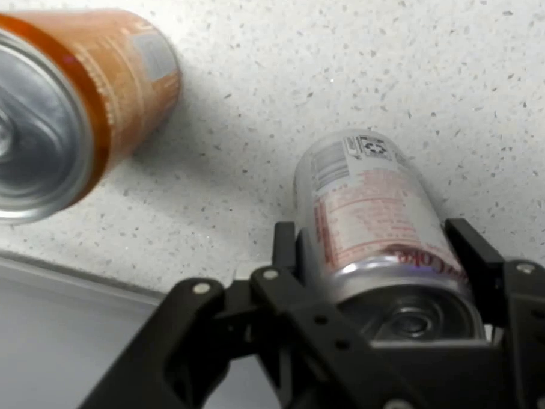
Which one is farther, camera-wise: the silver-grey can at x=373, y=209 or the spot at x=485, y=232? the spot at x=485, y=232
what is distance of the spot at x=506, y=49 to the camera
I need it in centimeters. 20.1 cm
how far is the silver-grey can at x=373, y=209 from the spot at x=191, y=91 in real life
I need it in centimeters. 11.5 cm
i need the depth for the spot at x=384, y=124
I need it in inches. 8.6 in
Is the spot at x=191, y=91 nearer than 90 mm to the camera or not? no
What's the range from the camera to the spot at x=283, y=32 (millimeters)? 201 mm
